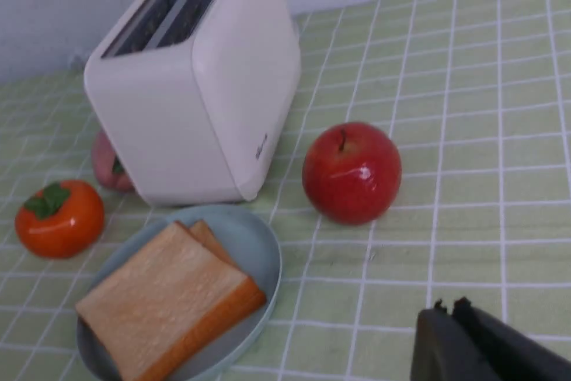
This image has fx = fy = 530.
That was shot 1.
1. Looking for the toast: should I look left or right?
Left
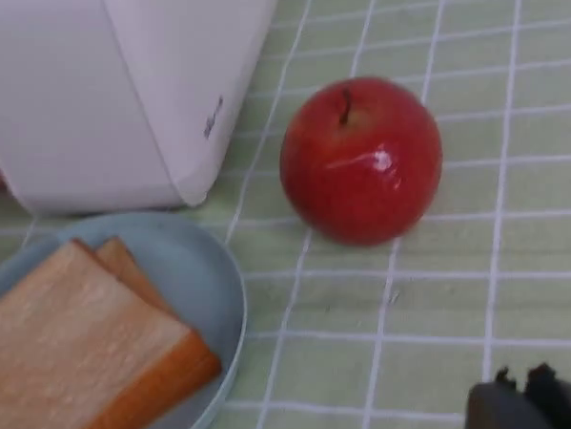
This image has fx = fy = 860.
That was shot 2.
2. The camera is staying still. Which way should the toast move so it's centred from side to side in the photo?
Right
